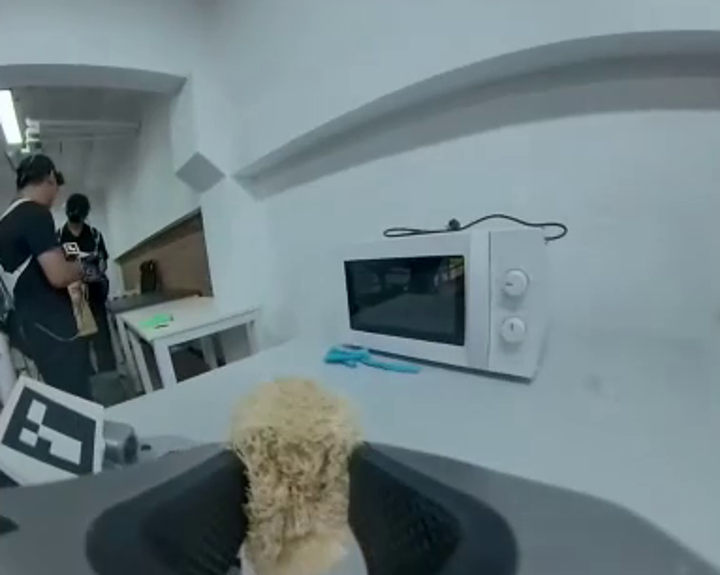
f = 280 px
- how much further back is point [217, 322] compared to point [375, 487]
- 105.6 cm.
- how much further back is point [83, 123] compared to point [440, 168]
- 114.2 cm.
- how much further back is point [160, 399] compared to point [281, 545]
- 35.9 cm.
- Could you estimate how far point [224, 282] is from the camera?
- Approximately 156.9 cm.
- How distant is point [440, 168] from point [160, 399]?
- Straight line: 102.8 cm.
- How far apart, point to point, are point [375, 487] and point [83, 123]?
- Around 422.8 cm, point to point.
